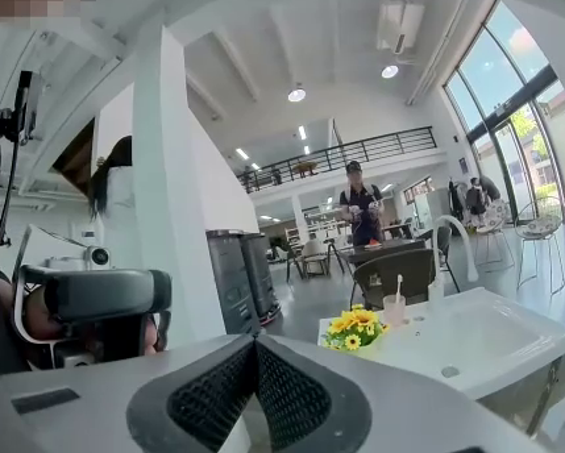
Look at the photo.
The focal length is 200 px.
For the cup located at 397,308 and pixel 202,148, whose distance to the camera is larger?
pixel 202,148
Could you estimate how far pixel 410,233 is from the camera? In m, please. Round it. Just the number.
3.40
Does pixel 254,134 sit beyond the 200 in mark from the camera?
yes
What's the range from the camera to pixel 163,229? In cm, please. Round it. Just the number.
72
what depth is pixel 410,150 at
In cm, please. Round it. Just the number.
584
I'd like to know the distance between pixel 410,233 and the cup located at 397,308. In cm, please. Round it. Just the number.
339
